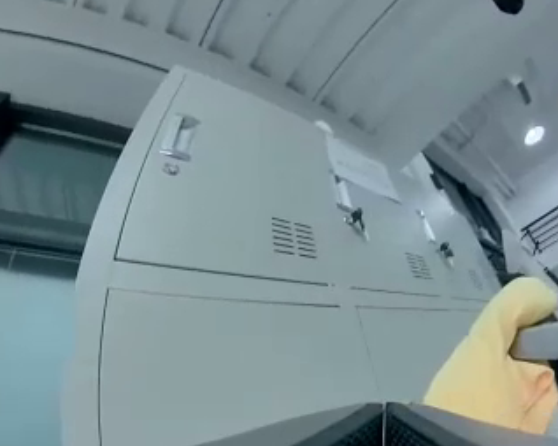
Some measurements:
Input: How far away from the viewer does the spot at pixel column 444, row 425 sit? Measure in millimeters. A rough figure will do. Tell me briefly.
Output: Close to 58 mm.
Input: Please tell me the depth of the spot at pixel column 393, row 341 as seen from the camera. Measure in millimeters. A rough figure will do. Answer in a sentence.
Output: It's about 337 mm away.
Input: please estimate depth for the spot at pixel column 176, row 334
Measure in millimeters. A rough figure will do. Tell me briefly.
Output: About 244 mm.
